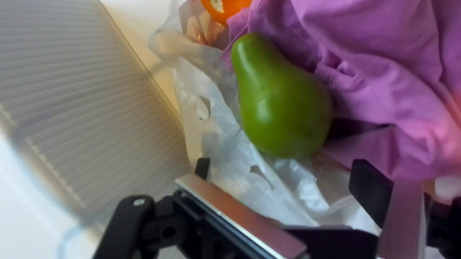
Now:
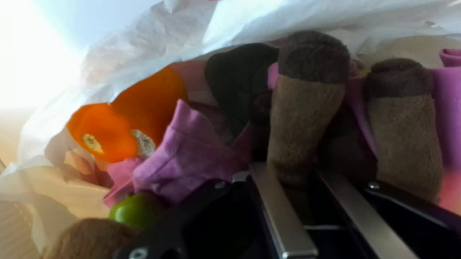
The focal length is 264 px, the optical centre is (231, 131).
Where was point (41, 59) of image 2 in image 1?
out of view
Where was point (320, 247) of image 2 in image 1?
on the gripper
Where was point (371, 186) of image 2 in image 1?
on the gripper
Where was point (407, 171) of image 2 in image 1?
out of view
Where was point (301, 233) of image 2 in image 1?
on the gripper
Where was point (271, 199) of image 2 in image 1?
on the gripper
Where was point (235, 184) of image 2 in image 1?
on the gripper
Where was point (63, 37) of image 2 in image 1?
out of view
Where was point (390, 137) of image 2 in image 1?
out of view
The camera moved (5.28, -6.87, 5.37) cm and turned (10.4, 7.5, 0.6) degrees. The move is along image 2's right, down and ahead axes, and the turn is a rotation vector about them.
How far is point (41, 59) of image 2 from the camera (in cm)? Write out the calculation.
Same point in image 1: out of view, so can't triangulate
Depth by eye ≈ 21.1 cm
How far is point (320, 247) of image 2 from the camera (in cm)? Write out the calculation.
Same point in image 1: it moves with the camera, so can't triangulate
Depth by eye ≈ 7.8 cm
